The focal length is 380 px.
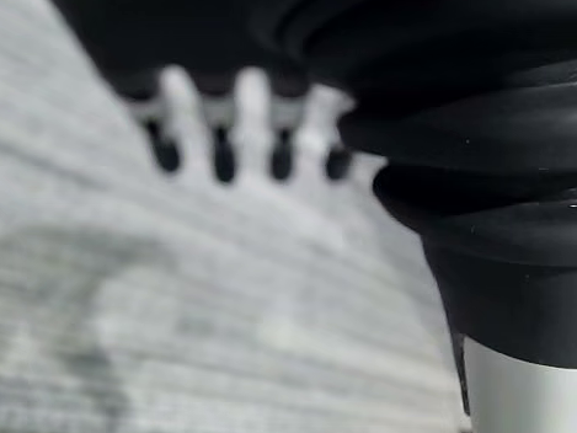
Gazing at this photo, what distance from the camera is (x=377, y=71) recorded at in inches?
2.91

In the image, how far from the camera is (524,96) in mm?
65

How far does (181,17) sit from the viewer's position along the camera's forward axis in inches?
3.39

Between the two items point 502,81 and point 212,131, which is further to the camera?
point 212,131

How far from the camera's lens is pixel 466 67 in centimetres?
6.7

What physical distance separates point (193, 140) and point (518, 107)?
0.431 m

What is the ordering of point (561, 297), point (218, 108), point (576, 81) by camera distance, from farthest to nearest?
1. point (218, 108)
2. point (561, 297)
3. point (576, 81)

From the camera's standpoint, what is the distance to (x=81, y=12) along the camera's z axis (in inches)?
3.33

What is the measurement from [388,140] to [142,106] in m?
0.080

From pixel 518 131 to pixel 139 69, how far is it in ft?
0.290

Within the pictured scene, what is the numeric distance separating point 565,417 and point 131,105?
15.1cm

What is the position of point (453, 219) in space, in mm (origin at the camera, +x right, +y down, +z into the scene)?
(33, 1, 80)

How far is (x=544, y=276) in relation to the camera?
84mm

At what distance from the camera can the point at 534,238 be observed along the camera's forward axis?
0.075 metres

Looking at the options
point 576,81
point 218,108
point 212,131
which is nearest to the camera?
point 576,81

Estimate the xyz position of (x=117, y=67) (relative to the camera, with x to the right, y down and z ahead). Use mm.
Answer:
(-44, -38, 101)

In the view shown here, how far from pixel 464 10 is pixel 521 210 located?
3.7 cm

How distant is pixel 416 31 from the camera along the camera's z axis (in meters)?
0.066

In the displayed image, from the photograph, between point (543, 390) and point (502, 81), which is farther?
point (543, 390)

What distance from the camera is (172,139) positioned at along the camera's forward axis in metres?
0.153

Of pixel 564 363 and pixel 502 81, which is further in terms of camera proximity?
pixel 564 363

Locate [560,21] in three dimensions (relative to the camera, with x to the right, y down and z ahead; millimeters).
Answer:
(38, -27, 58)
